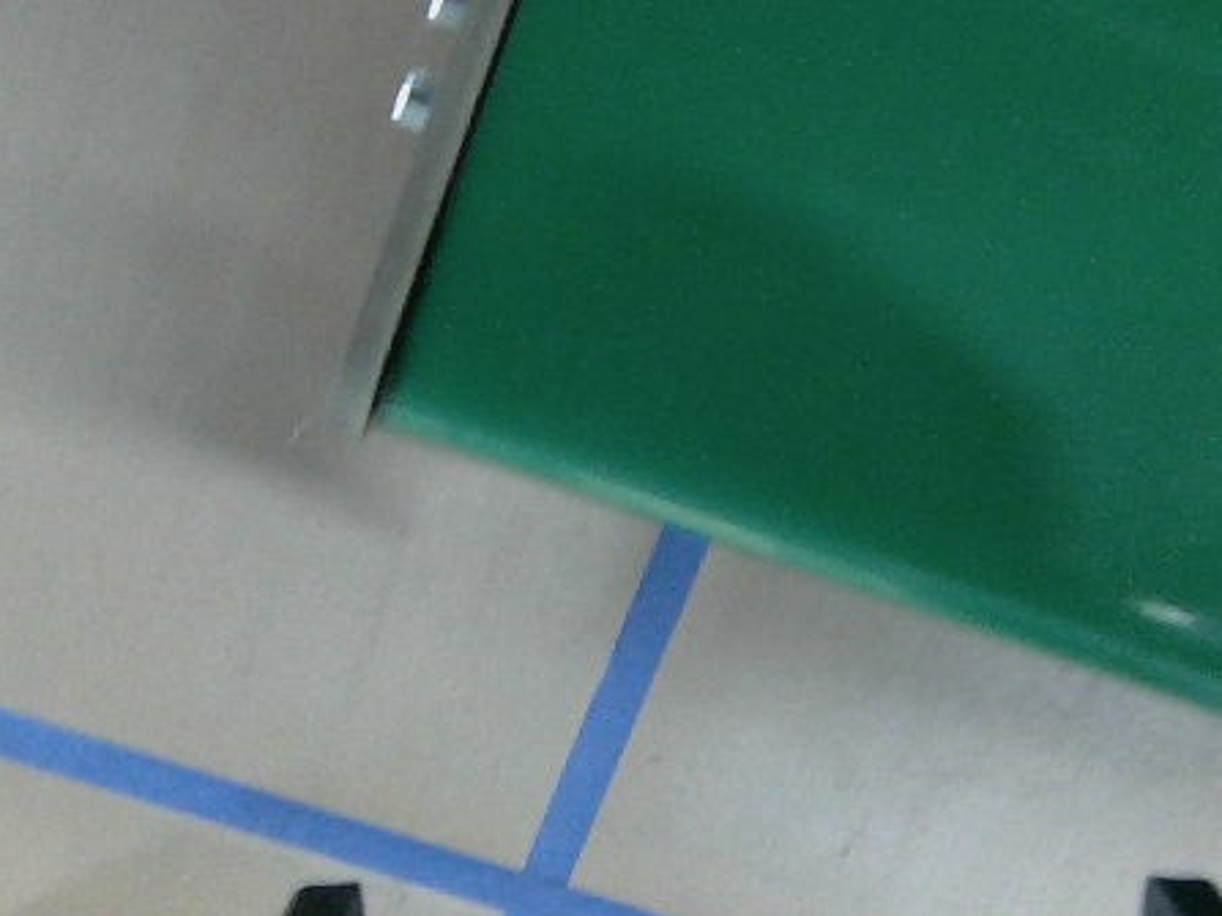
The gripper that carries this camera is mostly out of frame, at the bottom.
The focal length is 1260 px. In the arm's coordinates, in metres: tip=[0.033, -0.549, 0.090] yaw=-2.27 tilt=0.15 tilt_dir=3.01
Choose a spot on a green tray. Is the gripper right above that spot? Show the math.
Green tray: at (990, 192)
Going straight down, the gripper lands at: (683, 618)
Error right in the picture ≈ 0.035 m
Error up in the picture ≈ 0.087 m
Picture right, in the arm's axes = (cos(yaw), sin(yaw)) = (cos(-2.27), sin(-2.27)) = (-0.644, -0.765)
Picture up, in the arm's axes = (-sin(yaw), cos(yaw)) = (0.765, -0.644)
Move = error right · picture right + error up · picture up = 0.035 · (-0.644, -0.765) + 0.087 · (0.765, -0.644) = (0.044, -0.083) m
Target = tip + move = (0.033, -0.549) + (0.044, -0.083) = (0.077, -0.632) m
Distance to move = √(0.044² + (-0.083)²) = 0.094 m
Lined up (within 0.02 m)? 0.094 ≥ 0.02, so no
